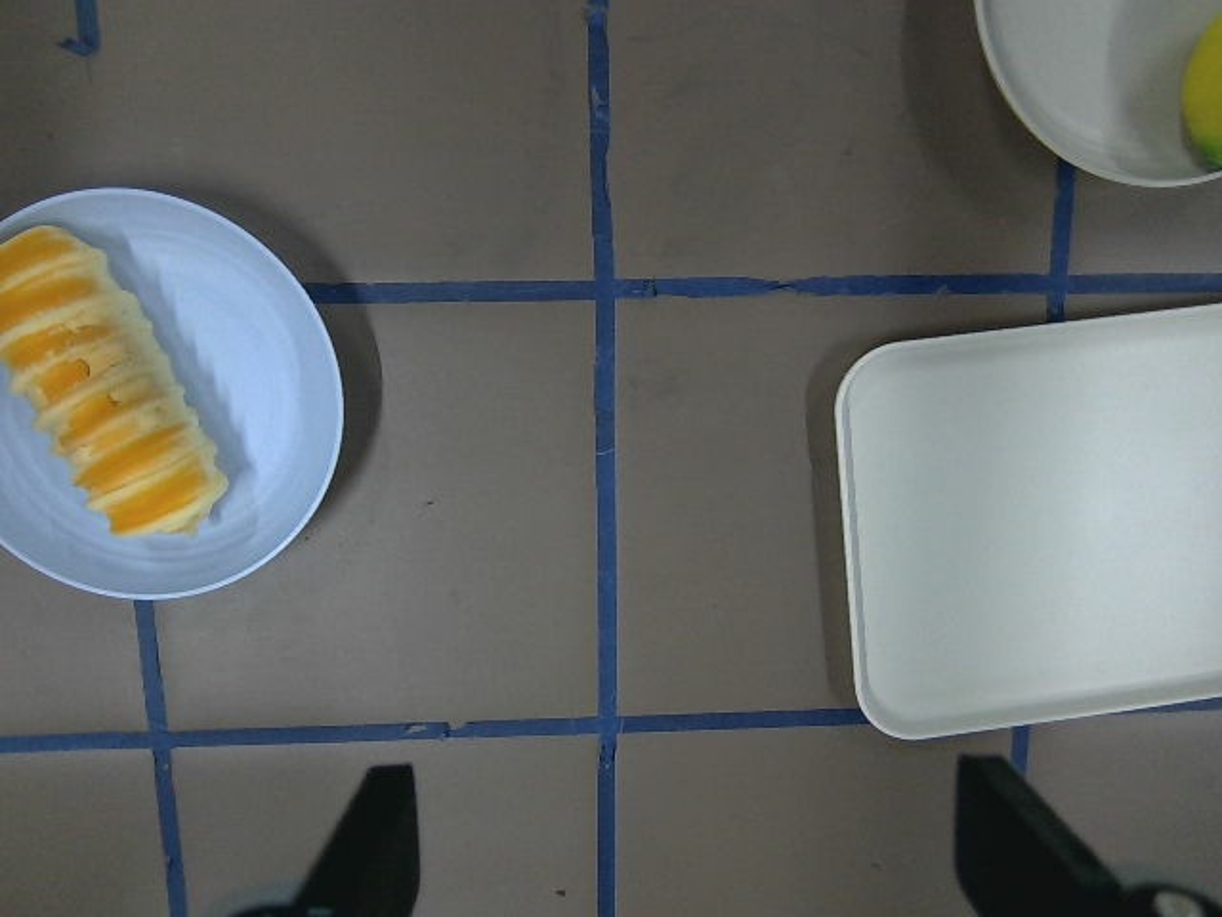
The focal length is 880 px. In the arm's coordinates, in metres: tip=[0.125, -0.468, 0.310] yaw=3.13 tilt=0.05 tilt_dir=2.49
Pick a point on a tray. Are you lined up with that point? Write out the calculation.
Tray: at (1033, 469)
Where the gripper would land: (616, 496)
Error right in the picture ≈ 0.227 m
Error up in the picture ≈ 0.011 m
Picture right, in the arm's axes = (cos(yaw), sin(yaw)) = (cos(3.13), sin(3.13)) = (-1.000, 0.012)
Picture up, in the arm's axes = (-sin(yaw), cos(yaw)) = (-0.012, -1.000)
Move = error right · picture right + error up · picture up = 0.227 · (-1.000, 0.012) + 0.011 · (-0.012, -1.000) = (-0.227, -0.008) m
Goal = tip + move = (0.125, -0.468) + (-0.227, -0.008) = (-0.102, -0.476) m
Length of the move = √((-0.227)² + (-0.008)²) = 0.227 m
Lined up (within 0.02 m)? 0.227 ≥ 0.02, so no
